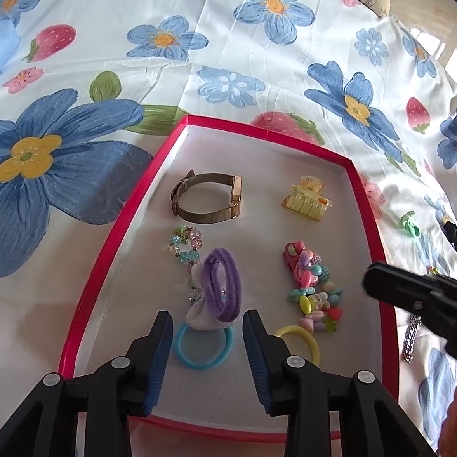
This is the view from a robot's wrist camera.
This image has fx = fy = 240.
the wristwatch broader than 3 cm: Yes.
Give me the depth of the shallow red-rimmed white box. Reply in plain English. In camera coordinates, the shallow red-rimmed white box has a depth of 16.1 cm.
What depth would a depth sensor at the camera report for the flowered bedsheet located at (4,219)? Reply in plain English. From where the picture was taken, the flowered bedsheet is about 15.1 cm away.
